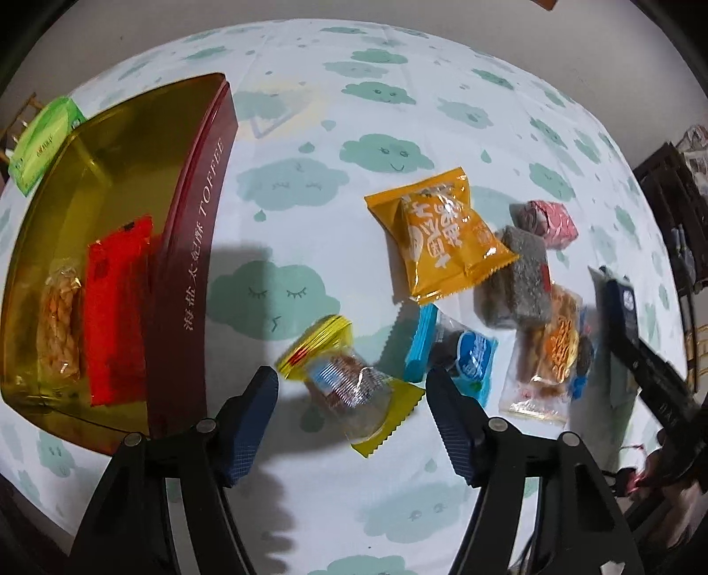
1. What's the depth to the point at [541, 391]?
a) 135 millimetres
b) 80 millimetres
a
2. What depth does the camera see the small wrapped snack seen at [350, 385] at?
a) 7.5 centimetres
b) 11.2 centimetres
b
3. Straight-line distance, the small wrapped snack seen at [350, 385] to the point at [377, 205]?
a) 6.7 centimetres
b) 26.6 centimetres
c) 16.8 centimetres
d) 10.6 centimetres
d
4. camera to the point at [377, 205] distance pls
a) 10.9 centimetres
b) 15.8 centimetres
b
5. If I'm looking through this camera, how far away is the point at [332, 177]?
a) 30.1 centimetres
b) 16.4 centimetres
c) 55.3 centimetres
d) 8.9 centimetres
b
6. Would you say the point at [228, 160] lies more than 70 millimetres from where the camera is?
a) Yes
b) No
a
